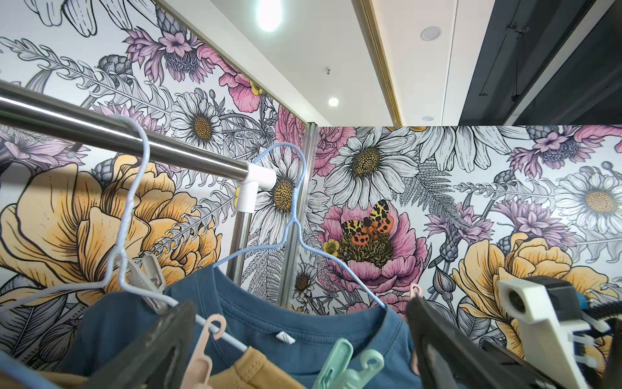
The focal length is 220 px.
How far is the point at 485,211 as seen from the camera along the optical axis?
537 mm

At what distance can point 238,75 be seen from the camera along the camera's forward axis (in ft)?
1.70

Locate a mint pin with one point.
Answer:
[342, 365]

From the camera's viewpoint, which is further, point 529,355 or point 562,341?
point 529,355

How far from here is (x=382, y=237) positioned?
2.117 feet

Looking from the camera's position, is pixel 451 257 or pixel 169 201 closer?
pixel 169 201

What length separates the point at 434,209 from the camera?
0.59 m

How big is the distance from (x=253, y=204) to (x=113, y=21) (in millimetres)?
326

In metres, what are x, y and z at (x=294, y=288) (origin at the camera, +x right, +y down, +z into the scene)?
(-0.036, 0.328, 0.764)

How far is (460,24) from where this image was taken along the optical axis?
150.1 cm

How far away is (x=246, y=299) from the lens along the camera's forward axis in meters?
0.23

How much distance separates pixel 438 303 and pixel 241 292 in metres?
0.55

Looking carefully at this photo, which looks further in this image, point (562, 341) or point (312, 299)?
point (312, 299)

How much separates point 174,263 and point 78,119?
356 mm

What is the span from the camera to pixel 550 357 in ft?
0.64

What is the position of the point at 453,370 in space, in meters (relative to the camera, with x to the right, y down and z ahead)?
(0.051, 0.059, 0.075)

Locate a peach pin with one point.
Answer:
(200,370)

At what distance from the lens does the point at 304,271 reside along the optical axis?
29.71 inches

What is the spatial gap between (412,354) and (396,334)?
0.02m
